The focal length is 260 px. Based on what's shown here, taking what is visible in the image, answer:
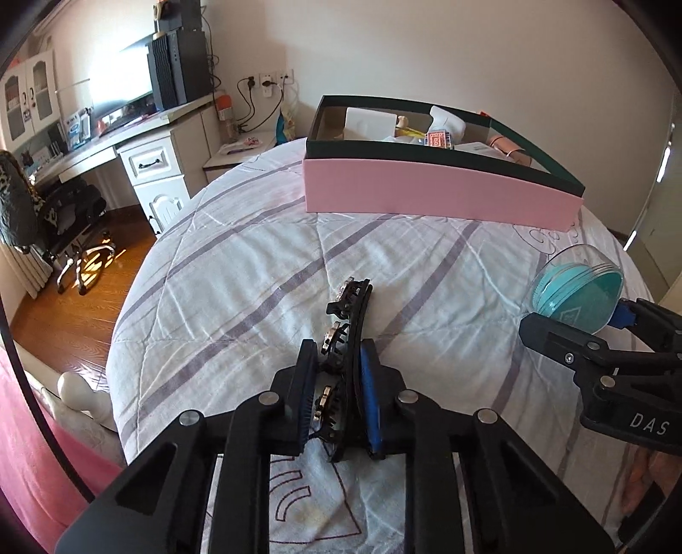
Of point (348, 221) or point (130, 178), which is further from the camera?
point (130, 178)

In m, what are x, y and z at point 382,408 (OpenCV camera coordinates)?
(0.015, 0.040, 0.075)

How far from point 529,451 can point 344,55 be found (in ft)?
4.627

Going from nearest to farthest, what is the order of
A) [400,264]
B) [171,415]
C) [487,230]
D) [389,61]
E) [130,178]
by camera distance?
[171,415] < [400,264] < [487,230] < [130,178] < [389,61]

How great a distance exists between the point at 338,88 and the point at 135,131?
943 mm

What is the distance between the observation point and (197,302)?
5.41 inches

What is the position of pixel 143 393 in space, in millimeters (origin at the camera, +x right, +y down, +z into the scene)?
(-98, 58, 99)

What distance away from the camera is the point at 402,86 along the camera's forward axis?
1014 mm

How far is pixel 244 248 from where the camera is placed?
0.168m

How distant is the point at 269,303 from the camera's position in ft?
0.456

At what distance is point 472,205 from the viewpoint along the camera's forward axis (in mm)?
191

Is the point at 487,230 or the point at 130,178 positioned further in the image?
the point at 130,178

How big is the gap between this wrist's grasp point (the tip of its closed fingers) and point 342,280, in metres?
0.041

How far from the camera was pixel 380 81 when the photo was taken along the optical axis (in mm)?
1000

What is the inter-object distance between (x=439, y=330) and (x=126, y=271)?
1.607 metres

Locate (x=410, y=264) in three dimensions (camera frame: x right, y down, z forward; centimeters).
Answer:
(4.8, -1.0, 16.1)

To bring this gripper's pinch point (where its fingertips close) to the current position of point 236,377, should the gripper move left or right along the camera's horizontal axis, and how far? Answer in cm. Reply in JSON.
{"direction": "left", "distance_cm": 4.5}

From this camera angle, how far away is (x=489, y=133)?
0.329m

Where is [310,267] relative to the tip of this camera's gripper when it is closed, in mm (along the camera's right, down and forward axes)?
(-14, -42, 27)

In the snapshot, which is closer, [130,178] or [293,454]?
[293,454]

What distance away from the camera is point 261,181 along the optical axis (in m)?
0.233

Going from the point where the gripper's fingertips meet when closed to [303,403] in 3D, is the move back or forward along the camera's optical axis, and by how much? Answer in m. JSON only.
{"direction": "back", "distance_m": 0.052}

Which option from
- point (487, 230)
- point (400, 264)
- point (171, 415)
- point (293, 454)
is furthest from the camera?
point (487, 230)

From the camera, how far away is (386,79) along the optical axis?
992 mm

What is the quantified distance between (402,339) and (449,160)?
13.5 cm

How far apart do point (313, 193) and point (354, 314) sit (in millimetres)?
108

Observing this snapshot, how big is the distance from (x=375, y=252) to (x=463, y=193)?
0.094 meters
